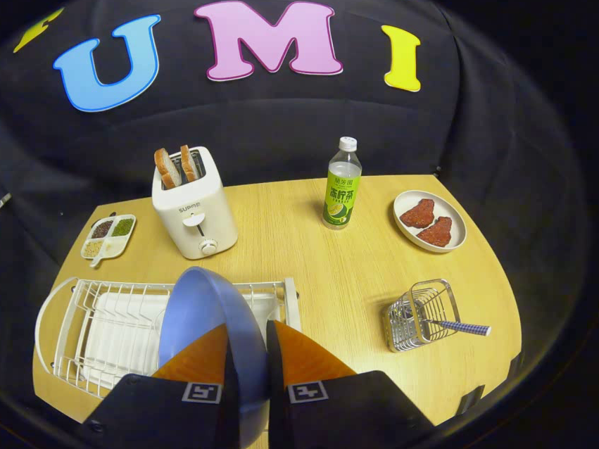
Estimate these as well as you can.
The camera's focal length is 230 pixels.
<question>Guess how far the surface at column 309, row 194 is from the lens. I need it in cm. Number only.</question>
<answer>58.4</answer>
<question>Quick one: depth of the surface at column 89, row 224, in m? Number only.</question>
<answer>0.488</answer>
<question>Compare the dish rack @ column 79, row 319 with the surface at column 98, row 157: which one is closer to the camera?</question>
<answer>dish rack @ column 79, row 319</answer>
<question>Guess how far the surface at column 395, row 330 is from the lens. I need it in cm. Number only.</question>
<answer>30.9</answer>
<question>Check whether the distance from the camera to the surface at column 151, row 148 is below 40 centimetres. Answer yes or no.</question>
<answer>no</answer>
